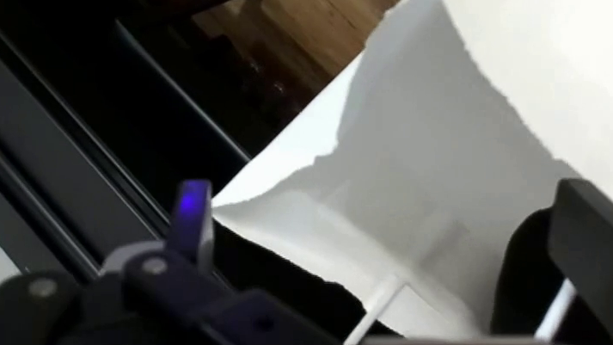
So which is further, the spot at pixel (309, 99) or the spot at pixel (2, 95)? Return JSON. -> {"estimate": "spot at pixel (309, 99)"}
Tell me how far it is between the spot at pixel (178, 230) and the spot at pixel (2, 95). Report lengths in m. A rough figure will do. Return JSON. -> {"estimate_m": 1.4}
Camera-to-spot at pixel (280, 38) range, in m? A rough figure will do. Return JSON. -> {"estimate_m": 1.8}
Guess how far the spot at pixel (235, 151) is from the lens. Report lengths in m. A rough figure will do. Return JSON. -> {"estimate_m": 1.3}
